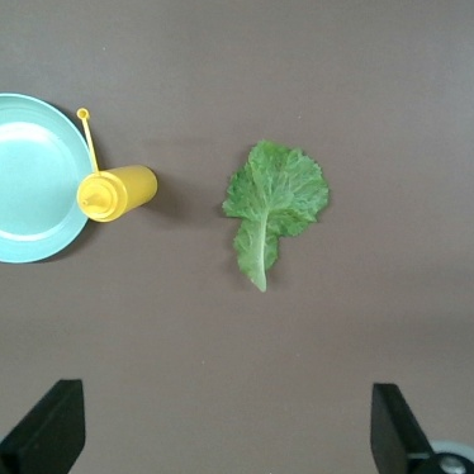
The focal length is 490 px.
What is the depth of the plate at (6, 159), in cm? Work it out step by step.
Actual size ≈ 19.6 cm
Opposite edges: (8, 94), (8, 261)
Size in pixels = 261 - 94 = 167 px
Depth = focal length · actual size / size in pixels = 490 · 19.6 / 167 = 57.5 cm
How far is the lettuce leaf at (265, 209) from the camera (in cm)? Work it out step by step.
Actual size ≈ 14.0 cm
Opposite edges: (236, 249), (306, 155)
Size in pixels = √((306 - 236)² + (249 - 155)²) = 117 px
Depth = focal length · actual size / size in pixels = 490 · 14.0 / 117 = 58.6 cm
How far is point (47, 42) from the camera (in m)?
0.570
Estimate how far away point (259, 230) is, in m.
0.580
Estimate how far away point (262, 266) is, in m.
0.577
